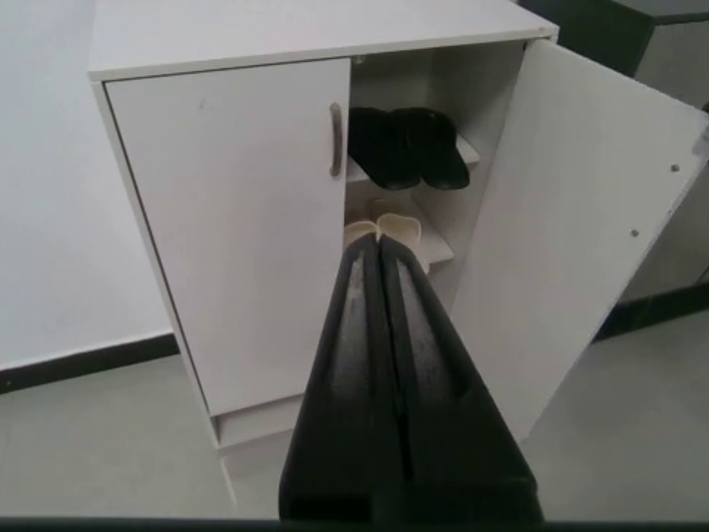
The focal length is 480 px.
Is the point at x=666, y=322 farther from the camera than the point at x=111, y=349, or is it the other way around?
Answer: point at x=666, y=322
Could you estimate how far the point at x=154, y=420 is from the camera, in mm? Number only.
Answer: 938
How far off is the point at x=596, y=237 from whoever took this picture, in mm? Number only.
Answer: 576
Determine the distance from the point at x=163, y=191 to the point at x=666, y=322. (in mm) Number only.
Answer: 1230
